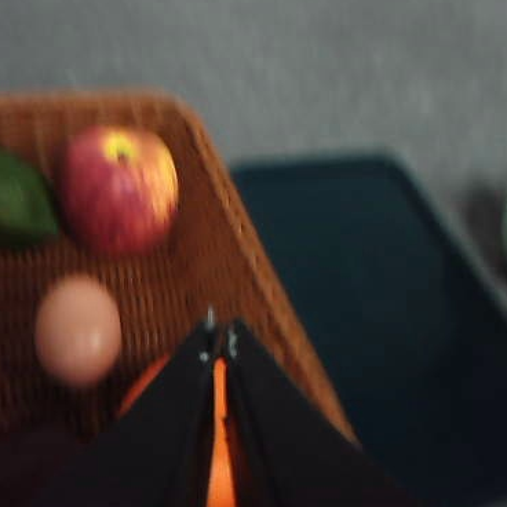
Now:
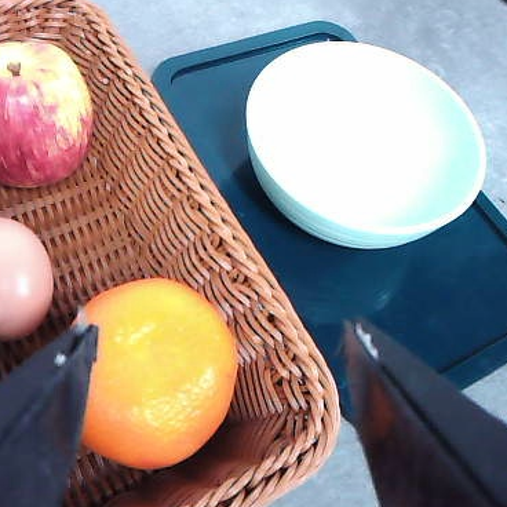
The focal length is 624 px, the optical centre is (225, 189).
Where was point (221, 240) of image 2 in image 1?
[277, 326]
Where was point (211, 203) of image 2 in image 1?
[272, 292]
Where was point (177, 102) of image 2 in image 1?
[250, 201]
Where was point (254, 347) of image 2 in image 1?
hidden
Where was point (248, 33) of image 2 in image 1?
[314, 152]
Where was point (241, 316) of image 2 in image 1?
hidden
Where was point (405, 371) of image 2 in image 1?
on the gripper
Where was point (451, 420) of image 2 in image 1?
on the gripper
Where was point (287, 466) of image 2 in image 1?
out of view
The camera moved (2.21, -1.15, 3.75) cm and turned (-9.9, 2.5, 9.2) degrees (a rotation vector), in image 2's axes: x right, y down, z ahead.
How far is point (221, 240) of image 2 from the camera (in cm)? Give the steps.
Match in image 1: (277, 326)
Lens distortion: small
With the camera's turn undone = (277, 326) rotated by (9.9, -2.5, -9.2) degrees = (261, 209)
Parallax in x = 261 - 221 = 40 px
Pixels from centre = 261 - 225 = 36 px
Depth = (focal length * move right - pixels from centre * move ahead) / parallax = (624 * 2.21 - 36 * 3.75) / 40 = (1379.04 - 135) / 40 = 1244.04 / 40 = 31.1 cm
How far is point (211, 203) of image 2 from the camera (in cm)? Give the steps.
Match in image 1: (272, 292)
Lens distortion: small
With the camera's turn undone = (272, 292) rotated by (9.9, -2.5, -9.2) degrees = (251, 177)
Parallax in x = 251 - 211 = 40 px
Pixels from centre = 251 - 225 = 26 px
Depth = (focal length * move right - pixels from centre * move ahead) / parallax = (624 * 2.21 - 26 * 3.75) / 40 = (1379.04 - 97.5) / 40 = 1281.54 / 40 = 32.0 cm
